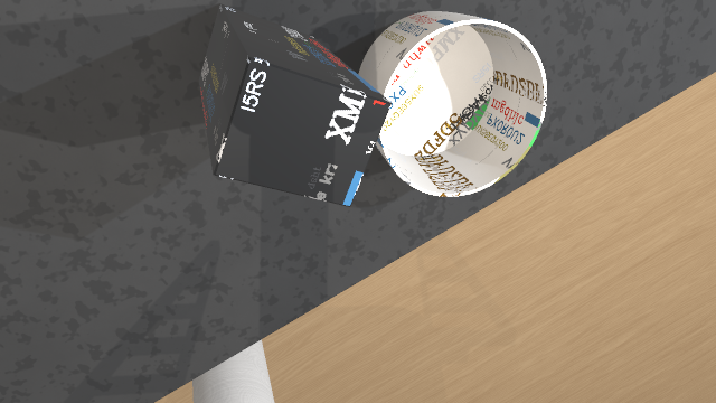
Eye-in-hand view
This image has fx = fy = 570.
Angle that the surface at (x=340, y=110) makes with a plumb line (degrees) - 90 degrees
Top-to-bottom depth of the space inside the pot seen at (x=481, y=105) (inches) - 2 in
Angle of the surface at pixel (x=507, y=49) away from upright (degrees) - 4 degrees
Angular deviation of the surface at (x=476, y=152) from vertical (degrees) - 4 degrees
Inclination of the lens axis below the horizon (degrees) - 60 degrees
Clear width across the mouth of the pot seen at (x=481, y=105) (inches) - 4 in
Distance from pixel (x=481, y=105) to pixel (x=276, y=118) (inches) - 9 in
